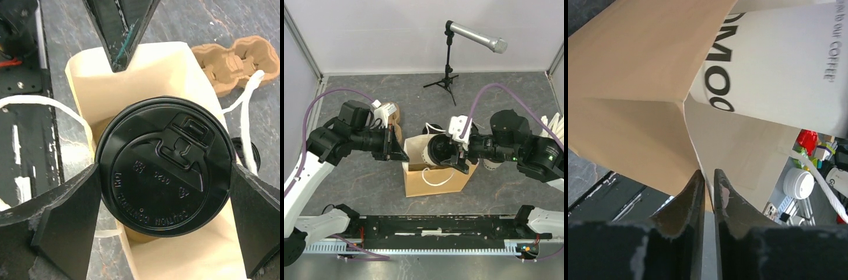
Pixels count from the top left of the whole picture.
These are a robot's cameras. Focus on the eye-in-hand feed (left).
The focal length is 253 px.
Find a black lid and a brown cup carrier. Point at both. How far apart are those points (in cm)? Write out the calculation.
Black lid: pixel (165, 160), depth ≈ 14.9 cm
Brown cup carrier: pixel (238, 61), depth ≈ 51.5 cm
Gap across the image ≈ 22.6 cm
Depth gap = 51.5 - 14.9 = 36.6 cm
Distance = sqrt(gap across the image^2 + depth gap^2) = sqrt(22.6^2 + 36.6^2) = 43.0 cm
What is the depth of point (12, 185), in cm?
42.2
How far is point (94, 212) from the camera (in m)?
0.126
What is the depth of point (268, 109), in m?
0.589
